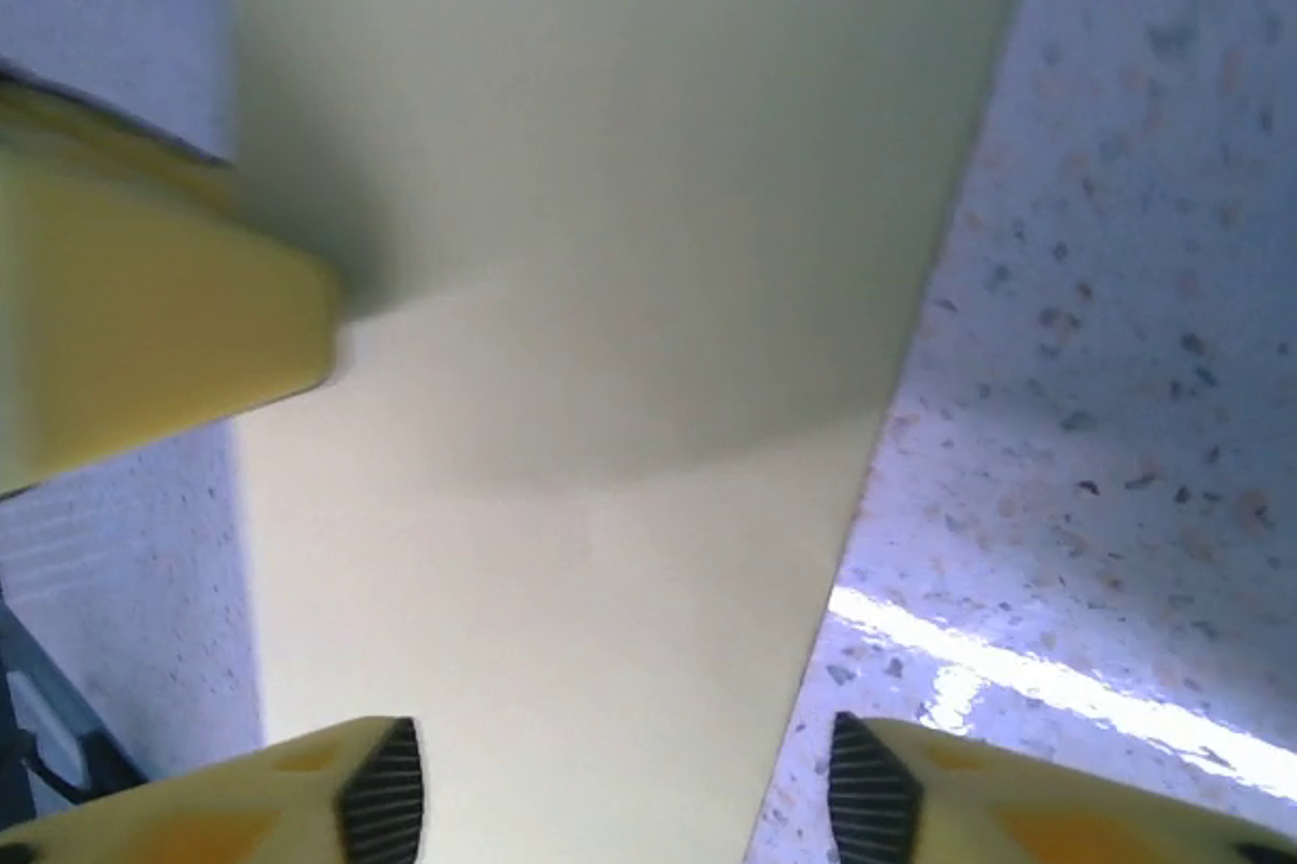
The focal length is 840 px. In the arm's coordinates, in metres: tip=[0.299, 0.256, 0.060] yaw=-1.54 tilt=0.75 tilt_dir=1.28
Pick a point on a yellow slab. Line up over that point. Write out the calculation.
Yellow slab: at (627, 170)
Going straight down, the gripper lands at: (847, 606)
Gap right in the image ≈ -0.044 m
Gap up in the image ≈ 0.067 m
Image right, in the arm's axes = (cos(yaw), sin(yaw)) = (cos(-1.54), sin(-1.54)) = (0.031, -1.000)
Image up, in the arm's axes = (-sin(yaw), cos(yaw)) = (1.000, 0.031)
Move = gap right · image right + gap up · image up = -0.044 · (0.031, -1.000) + 0.067 · (1.000, 0.031) = (0.066, 0.046) m
New position = tip + move = (0.299, 0.256) + (0.066, 0.046) = (0.365, 0.302) m
Distance to move = √(0.066² + 0.046²) = 0.080 m
Lined up already (within 0.02 m)? 0.080 ≥ 0.02, so no
